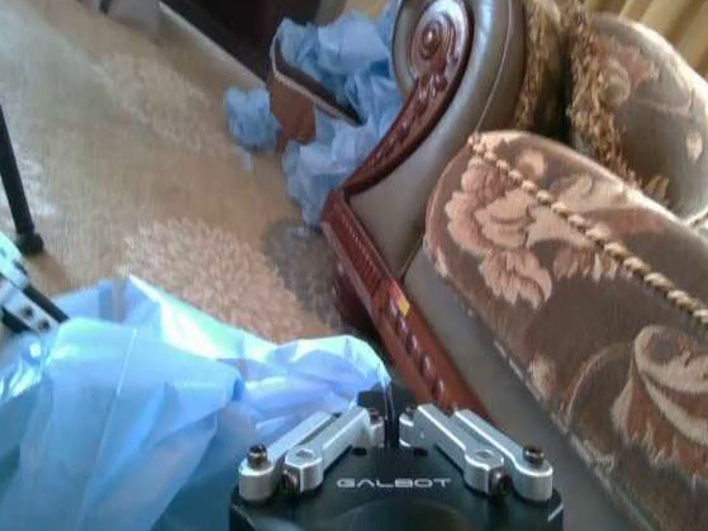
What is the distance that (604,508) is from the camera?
489 millimetres

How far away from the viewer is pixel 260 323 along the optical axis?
2.493 feet

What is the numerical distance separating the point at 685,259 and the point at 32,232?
2.669 ft

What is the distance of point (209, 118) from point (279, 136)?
21.7cm

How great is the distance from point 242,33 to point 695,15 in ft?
6.718

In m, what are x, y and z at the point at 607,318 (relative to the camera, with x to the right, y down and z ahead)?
(0.276, 0.043, 0.443)

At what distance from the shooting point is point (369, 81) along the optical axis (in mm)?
1282

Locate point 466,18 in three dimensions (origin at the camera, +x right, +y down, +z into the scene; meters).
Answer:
(0.196, -0.323, 0.711)

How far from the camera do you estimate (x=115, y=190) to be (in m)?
0.783

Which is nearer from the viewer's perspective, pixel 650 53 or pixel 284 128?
pixel 650 53

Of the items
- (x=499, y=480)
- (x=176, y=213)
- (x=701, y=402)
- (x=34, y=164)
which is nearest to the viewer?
(x=499, y=480)

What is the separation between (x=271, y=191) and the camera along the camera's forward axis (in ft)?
3.795

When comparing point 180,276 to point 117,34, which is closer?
point 180,276

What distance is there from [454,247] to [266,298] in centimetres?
40.0

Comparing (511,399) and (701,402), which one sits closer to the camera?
(701,402)

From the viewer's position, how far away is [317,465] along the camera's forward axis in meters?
0.124

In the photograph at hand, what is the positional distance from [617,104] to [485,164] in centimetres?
21.6

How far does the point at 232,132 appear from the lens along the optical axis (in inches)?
48.43

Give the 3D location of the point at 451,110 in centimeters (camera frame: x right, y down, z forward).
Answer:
(17.0, -20.3, 71.6)

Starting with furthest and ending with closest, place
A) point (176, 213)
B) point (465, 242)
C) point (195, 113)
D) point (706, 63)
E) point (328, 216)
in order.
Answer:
point (706, 63) → point (195, 113) → point (328, 216) → point (176, 213) → point (465, 242)

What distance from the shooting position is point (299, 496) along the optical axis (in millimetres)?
120

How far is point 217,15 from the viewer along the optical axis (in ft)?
6.305

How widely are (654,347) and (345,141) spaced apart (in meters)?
0.877
